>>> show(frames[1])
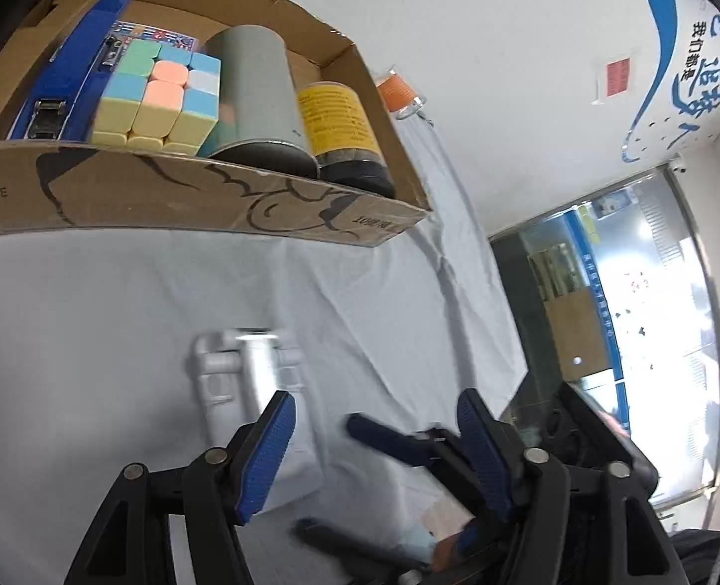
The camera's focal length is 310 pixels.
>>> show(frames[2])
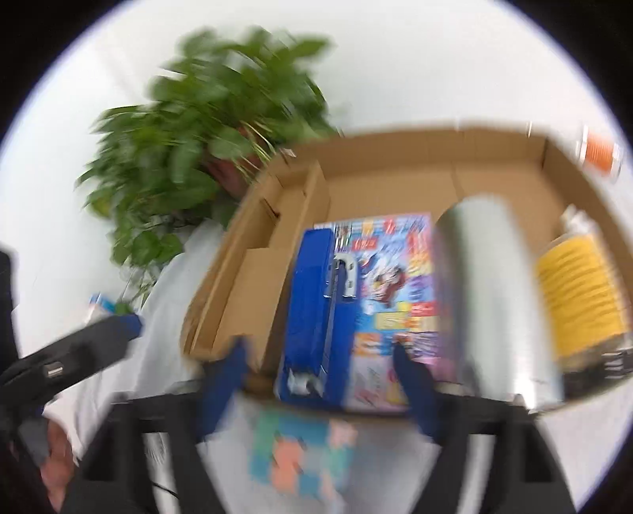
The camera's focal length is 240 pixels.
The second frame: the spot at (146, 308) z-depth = 36.3 centimeters.
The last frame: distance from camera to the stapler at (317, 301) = 18.0 centimeters.
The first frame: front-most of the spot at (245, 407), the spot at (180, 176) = The spot at (180, 176).
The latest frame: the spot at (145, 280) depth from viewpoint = 41.1 centimeters.
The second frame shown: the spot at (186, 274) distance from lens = 37.5 centimeters.
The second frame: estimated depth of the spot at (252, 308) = 21.6 centimeters.
